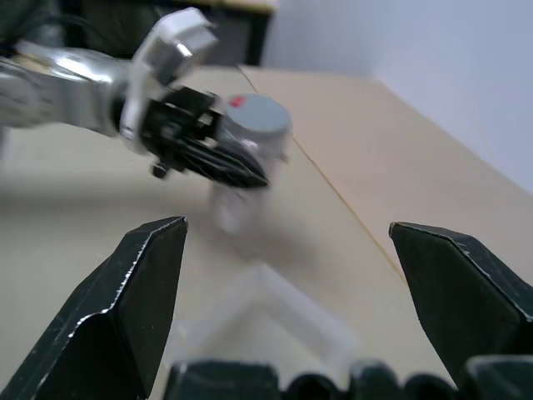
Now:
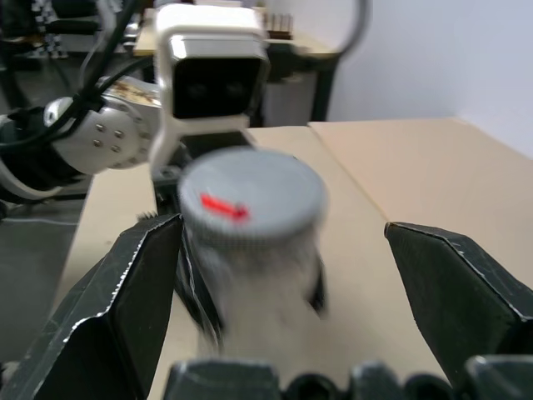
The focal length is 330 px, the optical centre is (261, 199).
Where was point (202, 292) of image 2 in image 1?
moved
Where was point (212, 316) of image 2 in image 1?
moved
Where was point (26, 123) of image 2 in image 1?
out of view
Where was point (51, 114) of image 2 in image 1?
out of view
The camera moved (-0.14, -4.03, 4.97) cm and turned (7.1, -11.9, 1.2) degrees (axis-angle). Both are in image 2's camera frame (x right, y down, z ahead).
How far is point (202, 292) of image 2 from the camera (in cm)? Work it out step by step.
In image 1: it moved, so can't triangulate
Depth by eye ≈ 10.9 cm
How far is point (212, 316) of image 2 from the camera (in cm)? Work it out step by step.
In image 1: it moved, so can't triangulate
Depth by eye ≈ 11.1 cm
